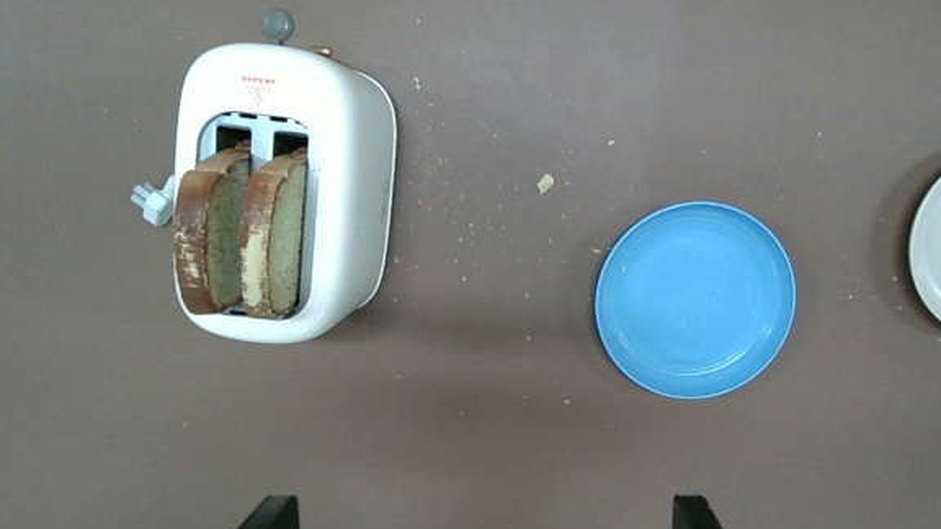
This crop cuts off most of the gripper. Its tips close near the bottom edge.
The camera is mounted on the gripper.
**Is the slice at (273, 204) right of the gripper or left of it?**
left

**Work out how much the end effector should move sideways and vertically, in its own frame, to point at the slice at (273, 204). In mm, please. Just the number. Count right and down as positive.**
(-149, -82)

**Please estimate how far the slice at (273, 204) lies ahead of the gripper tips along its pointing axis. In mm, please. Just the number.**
239

